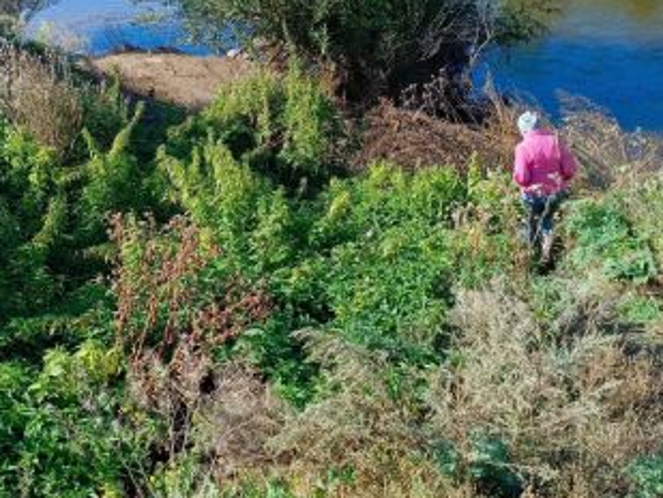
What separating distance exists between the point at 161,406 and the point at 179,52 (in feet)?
47.1

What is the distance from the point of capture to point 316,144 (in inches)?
468

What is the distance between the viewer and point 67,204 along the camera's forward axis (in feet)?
31.2

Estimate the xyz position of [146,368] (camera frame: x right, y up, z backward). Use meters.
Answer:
(-1.16, -0.75, -6.78)

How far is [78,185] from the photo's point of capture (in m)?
9.95

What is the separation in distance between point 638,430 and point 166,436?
2.68 m

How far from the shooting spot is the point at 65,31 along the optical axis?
21.9 metres

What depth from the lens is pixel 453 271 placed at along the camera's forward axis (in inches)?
332

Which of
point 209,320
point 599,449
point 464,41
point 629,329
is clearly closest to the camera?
point 599,449

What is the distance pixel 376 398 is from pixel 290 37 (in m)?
10.9

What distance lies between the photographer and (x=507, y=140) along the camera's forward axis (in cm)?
1358

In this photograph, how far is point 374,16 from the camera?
16.4 m

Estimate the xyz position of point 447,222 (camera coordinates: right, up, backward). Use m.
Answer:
(1.04, 0.25, -9.95)

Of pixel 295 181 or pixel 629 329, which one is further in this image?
pixel 295 181

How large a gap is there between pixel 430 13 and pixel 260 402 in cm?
1183

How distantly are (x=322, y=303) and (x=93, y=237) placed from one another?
7.36ft

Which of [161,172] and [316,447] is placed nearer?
[316,447]

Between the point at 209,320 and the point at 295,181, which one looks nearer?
the point at 209,320

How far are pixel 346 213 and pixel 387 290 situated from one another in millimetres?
1935

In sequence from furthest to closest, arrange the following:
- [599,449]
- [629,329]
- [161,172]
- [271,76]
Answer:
[271,76]
[161,172]
[629,329]
[599,449]

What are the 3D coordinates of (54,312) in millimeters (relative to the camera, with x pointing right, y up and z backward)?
(-1971, -456, -7625)

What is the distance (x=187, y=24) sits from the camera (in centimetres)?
1765

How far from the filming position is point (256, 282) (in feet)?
26.0
